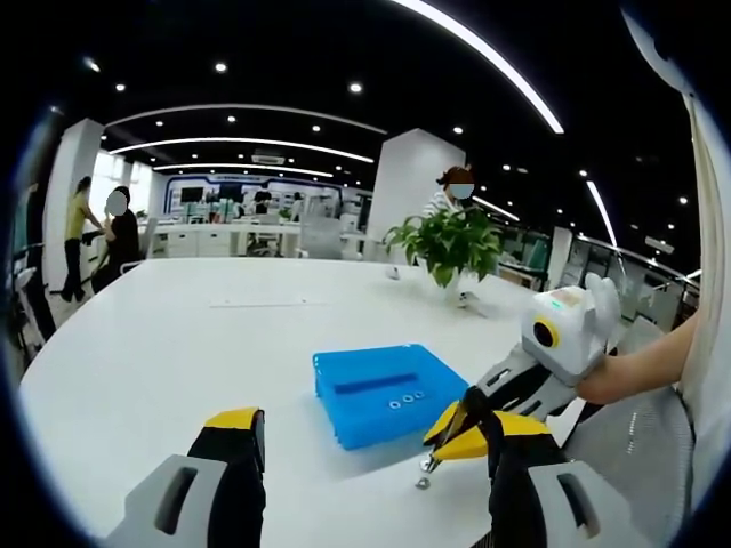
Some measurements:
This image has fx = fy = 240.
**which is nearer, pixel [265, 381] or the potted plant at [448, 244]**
pixel [265, 381]

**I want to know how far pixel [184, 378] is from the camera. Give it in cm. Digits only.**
23.5

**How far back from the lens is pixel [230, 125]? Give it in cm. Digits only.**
297.9

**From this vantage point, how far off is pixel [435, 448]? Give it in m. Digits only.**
0.176

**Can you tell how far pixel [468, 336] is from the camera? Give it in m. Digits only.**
0.557

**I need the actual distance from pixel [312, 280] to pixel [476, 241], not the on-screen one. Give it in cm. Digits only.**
55.5

